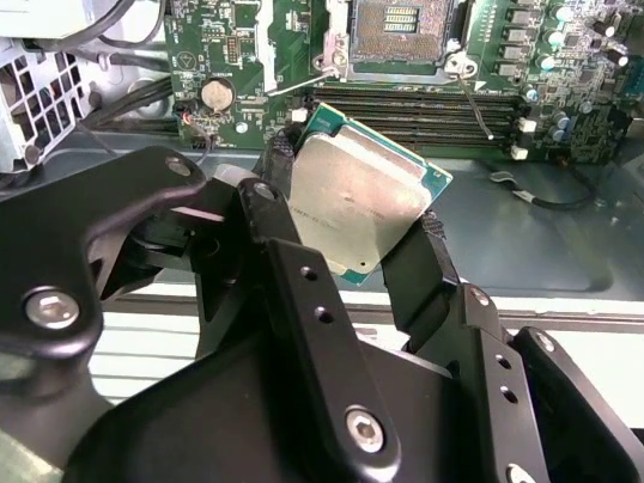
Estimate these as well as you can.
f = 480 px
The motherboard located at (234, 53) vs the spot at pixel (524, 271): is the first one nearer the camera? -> No.
